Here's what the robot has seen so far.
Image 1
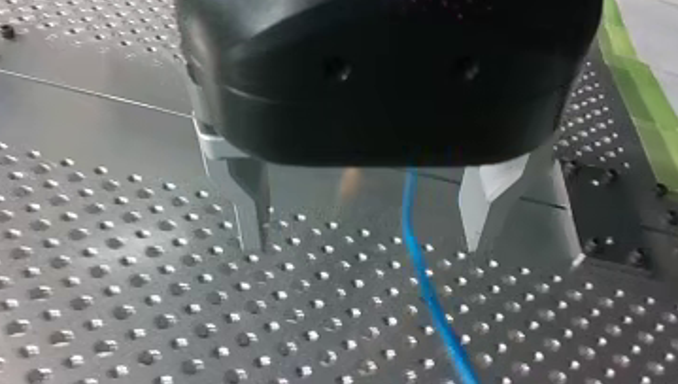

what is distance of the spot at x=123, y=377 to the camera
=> About 247mm.
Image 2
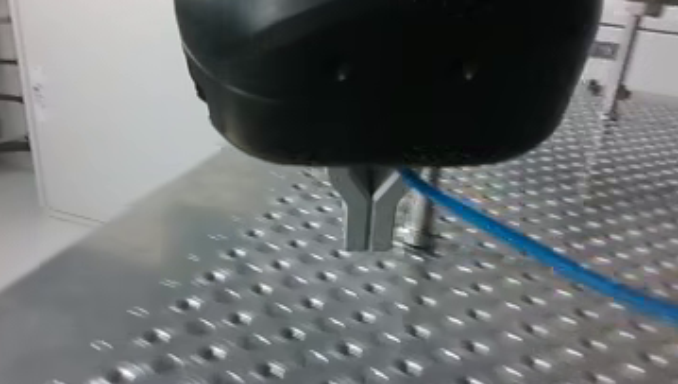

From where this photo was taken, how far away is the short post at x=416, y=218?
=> About 260mm.
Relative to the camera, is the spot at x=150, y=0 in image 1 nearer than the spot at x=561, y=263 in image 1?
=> No.
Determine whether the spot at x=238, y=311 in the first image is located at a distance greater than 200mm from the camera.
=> Yes.
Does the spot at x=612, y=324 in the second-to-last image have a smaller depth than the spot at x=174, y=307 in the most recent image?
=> No.
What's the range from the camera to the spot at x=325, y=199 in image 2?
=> About 300mm.
